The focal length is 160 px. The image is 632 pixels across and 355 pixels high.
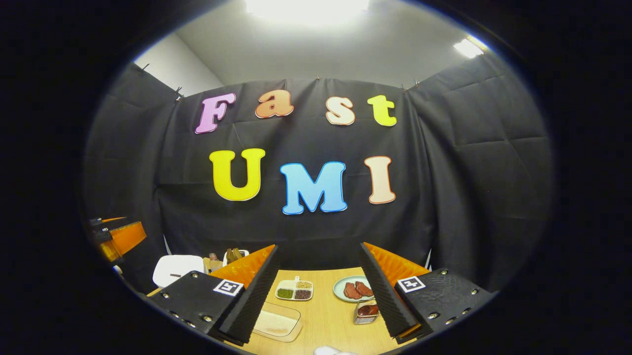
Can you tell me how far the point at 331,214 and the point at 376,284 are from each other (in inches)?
30.19

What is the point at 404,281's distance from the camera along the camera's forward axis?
0.064 m

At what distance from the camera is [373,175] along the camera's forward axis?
34.66 inches

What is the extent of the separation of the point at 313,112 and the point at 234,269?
97.8 centimetres

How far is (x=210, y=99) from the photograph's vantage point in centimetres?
79.4

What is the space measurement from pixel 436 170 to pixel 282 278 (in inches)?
43.55

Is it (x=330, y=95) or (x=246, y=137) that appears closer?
(x=246, y=137)

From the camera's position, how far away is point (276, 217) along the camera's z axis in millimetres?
808

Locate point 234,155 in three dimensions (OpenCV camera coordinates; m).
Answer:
(-0.470, -0.163, 0.802)

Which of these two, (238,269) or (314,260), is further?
(314,260)

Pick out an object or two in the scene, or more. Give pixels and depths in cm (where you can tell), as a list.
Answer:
- chopstick holder [366,313]
- black cloth wall [316,231]: 82.1 cm
- desk [326,308]

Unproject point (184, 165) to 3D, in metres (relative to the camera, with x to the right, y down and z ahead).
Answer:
(-0.828, -0.106, 0.722)

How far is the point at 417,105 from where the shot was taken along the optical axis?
0.920m

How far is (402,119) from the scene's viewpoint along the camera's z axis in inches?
38.11

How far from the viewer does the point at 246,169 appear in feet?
2.639

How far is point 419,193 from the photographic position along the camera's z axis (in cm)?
86.5

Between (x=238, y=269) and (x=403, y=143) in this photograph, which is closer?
(x=238, y=269)

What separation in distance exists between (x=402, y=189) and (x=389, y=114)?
61.3 centimetres
